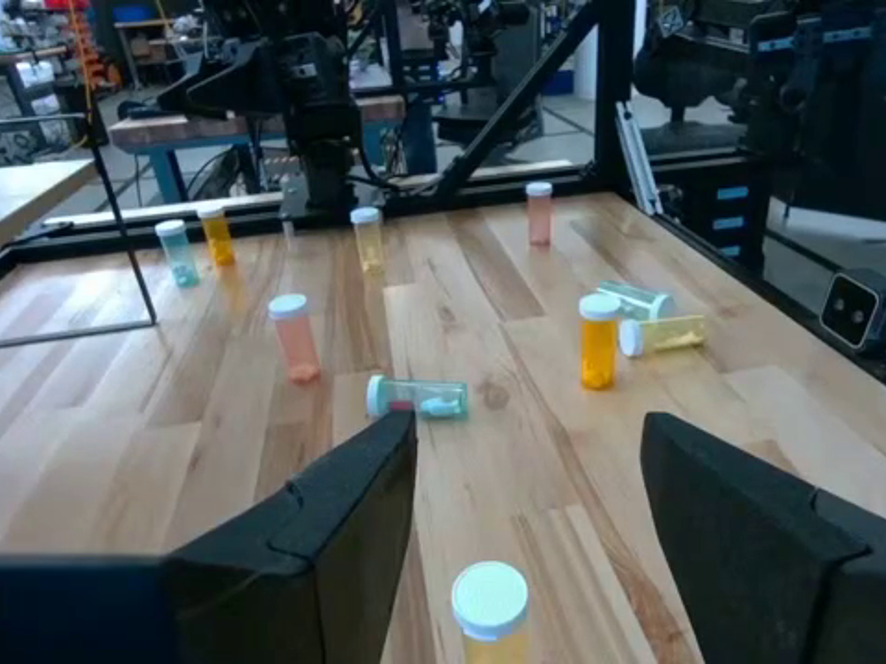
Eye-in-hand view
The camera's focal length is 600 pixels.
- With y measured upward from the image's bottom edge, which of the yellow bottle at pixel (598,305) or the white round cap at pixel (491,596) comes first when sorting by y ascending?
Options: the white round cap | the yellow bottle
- the white round cap
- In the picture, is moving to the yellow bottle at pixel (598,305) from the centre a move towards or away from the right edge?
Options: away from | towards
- towards
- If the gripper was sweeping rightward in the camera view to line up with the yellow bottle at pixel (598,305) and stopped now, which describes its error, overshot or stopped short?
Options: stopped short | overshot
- stopped short
